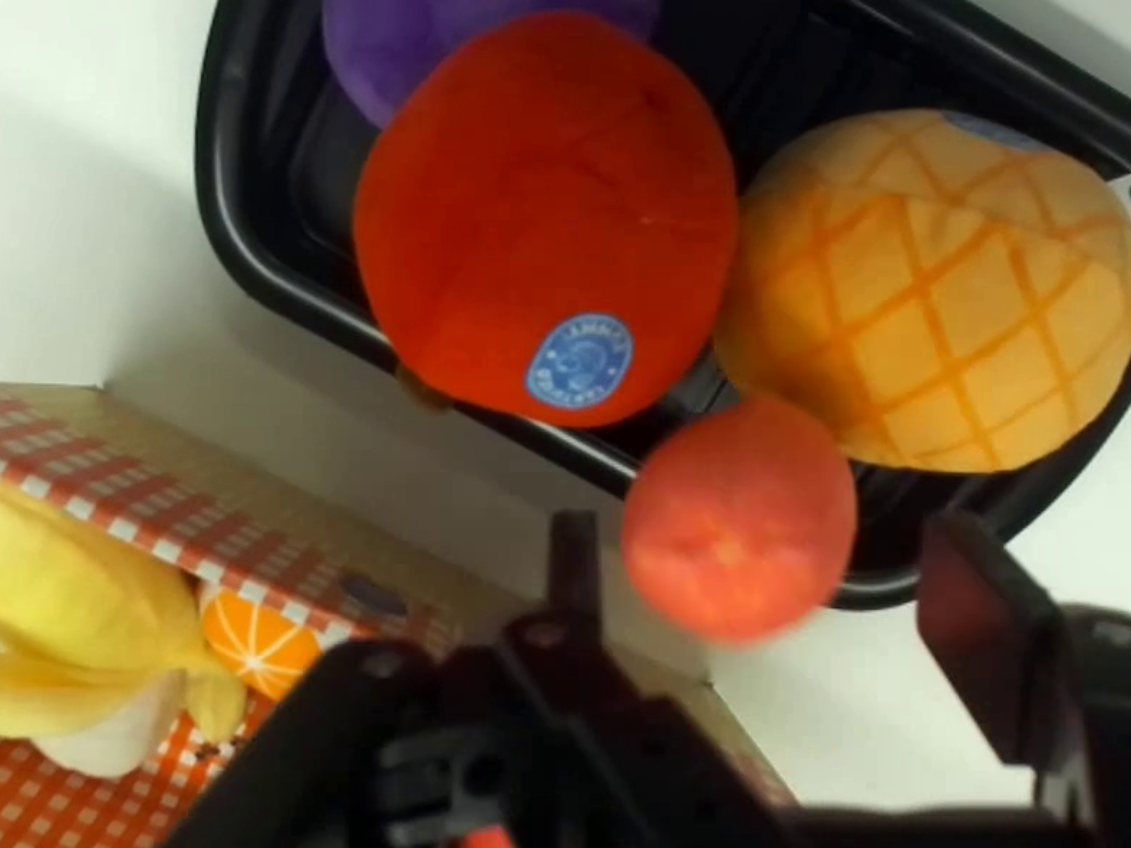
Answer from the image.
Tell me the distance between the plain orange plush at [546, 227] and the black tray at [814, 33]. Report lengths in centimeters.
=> 13.3
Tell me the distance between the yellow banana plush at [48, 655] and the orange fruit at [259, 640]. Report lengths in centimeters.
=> 5.4
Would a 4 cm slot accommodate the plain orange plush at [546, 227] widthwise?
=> No
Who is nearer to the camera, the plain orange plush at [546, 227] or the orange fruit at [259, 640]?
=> plain orange plush
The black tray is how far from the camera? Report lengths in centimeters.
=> 27.5
